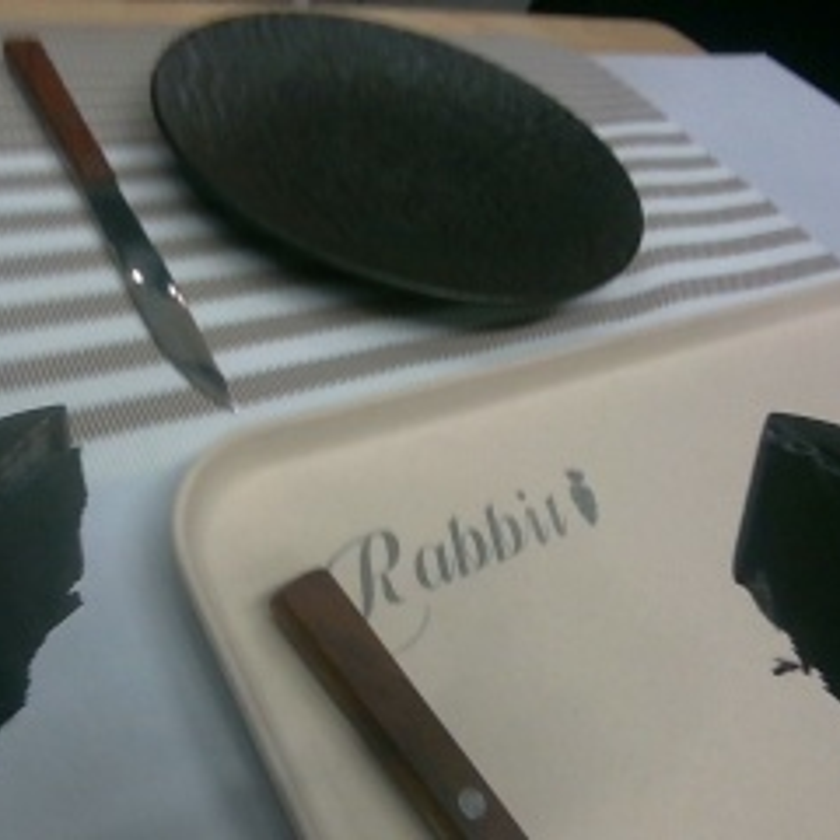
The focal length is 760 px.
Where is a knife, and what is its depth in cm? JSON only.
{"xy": [327, 628], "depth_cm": 17.8}
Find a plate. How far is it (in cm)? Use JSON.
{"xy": [383, 152], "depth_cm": 32.9}
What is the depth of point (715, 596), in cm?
22.2
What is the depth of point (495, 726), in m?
0.179
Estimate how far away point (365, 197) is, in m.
0.301
